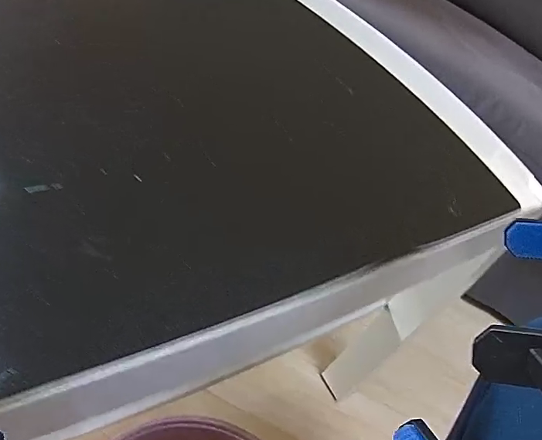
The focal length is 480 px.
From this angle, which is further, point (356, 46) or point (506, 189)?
point (356, 46)

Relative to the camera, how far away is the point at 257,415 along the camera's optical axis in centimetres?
64.7

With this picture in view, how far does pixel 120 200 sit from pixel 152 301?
0.206ft

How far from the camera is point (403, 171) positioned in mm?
342

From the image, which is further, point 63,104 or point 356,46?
point 356,46

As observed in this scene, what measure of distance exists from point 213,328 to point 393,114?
283mm

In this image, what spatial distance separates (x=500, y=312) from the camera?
93.8cm

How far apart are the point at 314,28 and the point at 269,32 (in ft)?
0.24

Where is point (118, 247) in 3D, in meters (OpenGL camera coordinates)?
(-0.070, -0.012, -0.213)

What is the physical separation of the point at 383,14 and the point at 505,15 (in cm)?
58.8

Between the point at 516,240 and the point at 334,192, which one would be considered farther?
the point at 334,192

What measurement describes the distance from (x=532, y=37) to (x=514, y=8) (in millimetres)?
90

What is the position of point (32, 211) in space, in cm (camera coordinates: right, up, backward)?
(-11.5, 0.7, -21.1)

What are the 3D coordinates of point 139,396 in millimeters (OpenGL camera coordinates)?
(-57, -77, -193)

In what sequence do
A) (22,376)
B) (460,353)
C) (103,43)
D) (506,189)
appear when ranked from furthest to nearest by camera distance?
1. (460,353)
2. (506,189)
3. (103,43)
4. (22,376)

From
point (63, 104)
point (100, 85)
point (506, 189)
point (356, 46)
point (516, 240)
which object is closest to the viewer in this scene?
point (516, 240)

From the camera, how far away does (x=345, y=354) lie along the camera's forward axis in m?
0.68

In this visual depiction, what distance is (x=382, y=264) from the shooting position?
0.26 m

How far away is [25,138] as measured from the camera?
24.4cm

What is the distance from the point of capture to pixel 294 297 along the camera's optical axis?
0.23 m

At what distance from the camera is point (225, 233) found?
24.1 cm

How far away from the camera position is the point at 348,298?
10.11 inches

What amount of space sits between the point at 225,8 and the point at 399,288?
1.093 feet
